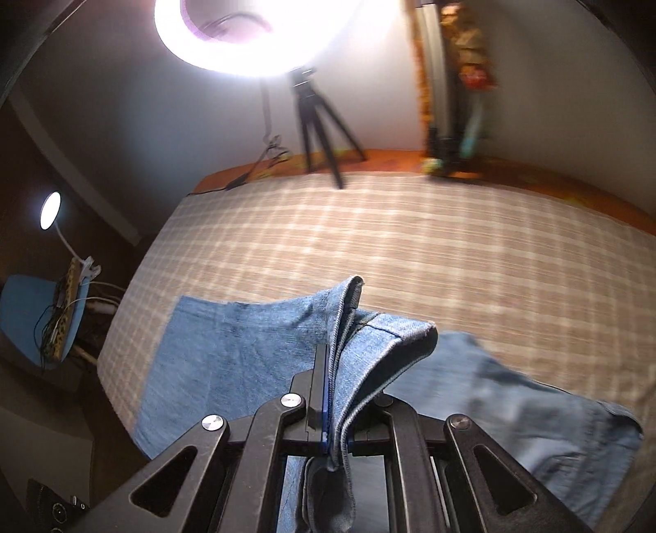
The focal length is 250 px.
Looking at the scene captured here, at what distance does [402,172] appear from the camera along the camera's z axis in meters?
0.340

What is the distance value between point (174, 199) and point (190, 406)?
2.515ft

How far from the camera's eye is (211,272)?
35.7 cm

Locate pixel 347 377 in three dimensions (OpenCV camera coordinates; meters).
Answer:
(0.007, 0.035, 0.088)

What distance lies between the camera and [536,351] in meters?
0.171

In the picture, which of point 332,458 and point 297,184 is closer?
point 332,458

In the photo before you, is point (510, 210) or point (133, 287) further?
point (133, 287)

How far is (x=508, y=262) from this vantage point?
223mm

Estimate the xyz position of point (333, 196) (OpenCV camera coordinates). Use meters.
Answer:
(0.009, -0.123, 0.355)

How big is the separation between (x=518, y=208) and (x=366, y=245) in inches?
8.28

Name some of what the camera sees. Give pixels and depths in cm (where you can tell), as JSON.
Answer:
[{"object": "very bright ring light", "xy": [245, 37]}, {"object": "small lamp", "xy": [51, 209]}, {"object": "blue chair", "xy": [24, 311]}, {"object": "bed", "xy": [451, 254], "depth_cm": 25.1}, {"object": "black tripod", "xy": [316, 122], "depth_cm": 31.9}]

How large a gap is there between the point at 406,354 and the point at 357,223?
0.812 ft

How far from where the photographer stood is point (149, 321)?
35.9cm

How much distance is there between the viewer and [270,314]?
26.7cm

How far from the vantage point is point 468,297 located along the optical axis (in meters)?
0.223

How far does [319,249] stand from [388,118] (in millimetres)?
245

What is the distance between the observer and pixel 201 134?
453 millimetres

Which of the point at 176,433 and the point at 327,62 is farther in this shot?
the point at 327,62
